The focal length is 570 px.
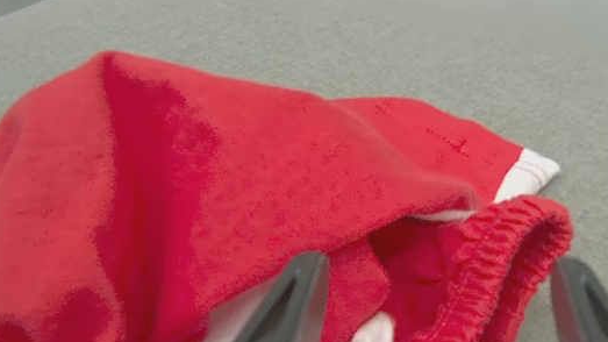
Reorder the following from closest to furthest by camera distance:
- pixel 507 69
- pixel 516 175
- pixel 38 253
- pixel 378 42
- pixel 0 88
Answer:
pixel 38 253 → pixel 516 175 → pixel 507 69 → pixel 378 42 → pixel 0 88

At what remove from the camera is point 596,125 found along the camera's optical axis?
252 millimetres

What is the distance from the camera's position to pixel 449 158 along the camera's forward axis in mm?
223

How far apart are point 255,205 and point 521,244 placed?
0.238 feet

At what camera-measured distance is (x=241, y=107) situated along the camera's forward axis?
0.14 metres

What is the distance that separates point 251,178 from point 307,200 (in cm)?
1.3

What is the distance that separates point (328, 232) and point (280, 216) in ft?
0.04

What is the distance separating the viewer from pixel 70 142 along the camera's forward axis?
0.14 m

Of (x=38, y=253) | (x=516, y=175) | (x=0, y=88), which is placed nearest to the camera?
(x=38, y=253)

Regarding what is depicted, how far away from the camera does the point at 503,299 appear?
14.5 cm

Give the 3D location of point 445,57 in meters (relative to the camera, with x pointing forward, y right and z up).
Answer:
(0.329, 0.081, 0.066)

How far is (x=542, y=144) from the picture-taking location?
0.24 meters

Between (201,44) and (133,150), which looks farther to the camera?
(201,44)

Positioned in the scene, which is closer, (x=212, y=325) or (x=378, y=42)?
(x=212, y=325)

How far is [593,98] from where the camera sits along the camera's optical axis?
10.78 inches

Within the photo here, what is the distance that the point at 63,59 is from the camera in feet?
1.31

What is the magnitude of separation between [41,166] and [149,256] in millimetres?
28

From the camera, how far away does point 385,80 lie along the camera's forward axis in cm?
31.2

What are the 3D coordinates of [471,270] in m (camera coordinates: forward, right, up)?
(0.138, 0.042, -0.025)

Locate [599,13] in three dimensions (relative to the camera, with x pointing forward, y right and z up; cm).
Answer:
(58.7, 31.9, 17.7)

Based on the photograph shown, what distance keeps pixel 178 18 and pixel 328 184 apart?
0.32 meters

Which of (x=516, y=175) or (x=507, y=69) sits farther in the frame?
(x=507, y=69)

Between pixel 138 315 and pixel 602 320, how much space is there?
0.10 m
